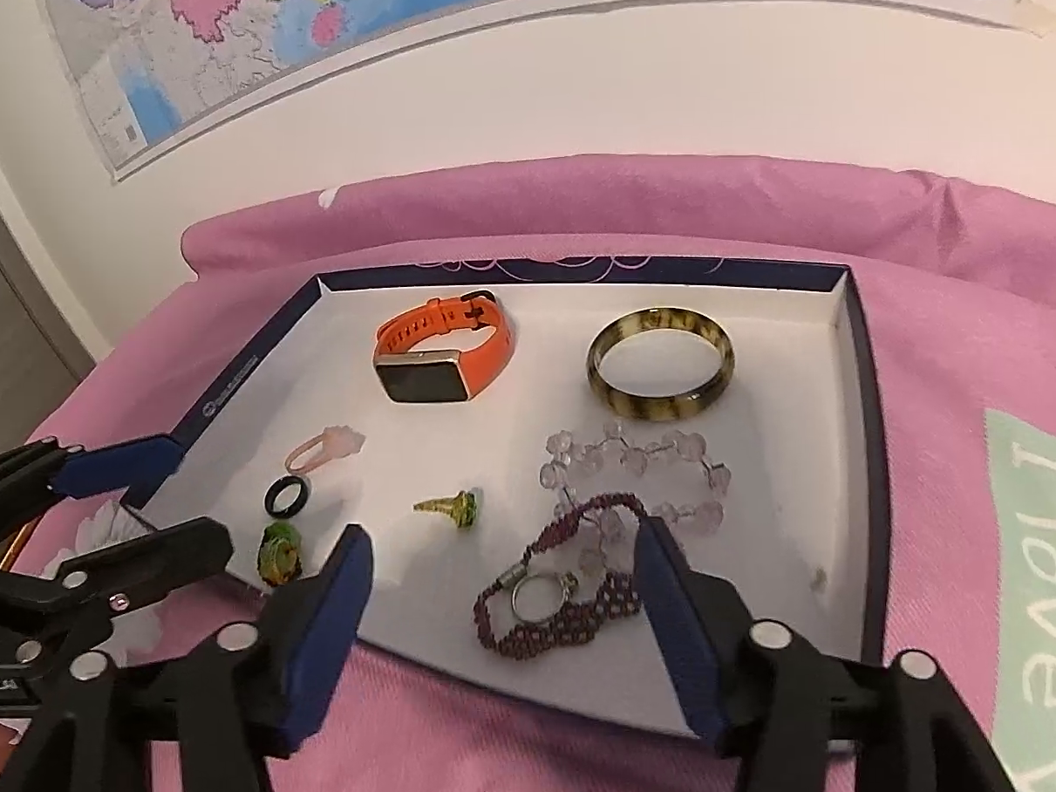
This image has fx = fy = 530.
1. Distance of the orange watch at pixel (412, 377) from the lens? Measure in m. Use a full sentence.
Seen from the camera, the orange watch at pixel (412, 377) lies at a depth of 0.231m.
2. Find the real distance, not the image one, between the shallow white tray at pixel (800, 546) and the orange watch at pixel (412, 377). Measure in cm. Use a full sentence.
The real-world distance between the shallow white tray at pixel (800, 546) and the orange watch at pixel (412, 377) is approximately 16.8cm.
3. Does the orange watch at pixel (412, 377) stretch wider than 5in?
no
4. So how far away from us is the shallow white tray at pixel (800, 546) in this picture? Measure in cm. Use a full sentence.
The distance from the camera to the shallow white tray at pixel (800, 546) is 14.4cm.
